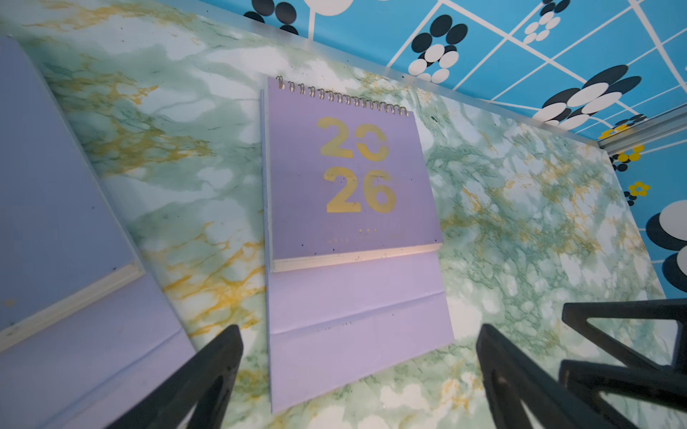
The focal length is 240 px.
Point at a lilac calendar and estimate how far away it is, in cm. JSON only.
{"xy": [351, 200], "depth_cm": 19.5}
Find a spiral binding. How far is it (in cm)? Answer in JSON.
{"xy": [330, 95], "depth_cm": 21.7}
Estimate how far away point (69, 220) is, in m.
0.121
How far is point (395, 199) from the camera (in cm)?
21.5
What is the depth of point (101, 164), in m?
0.142
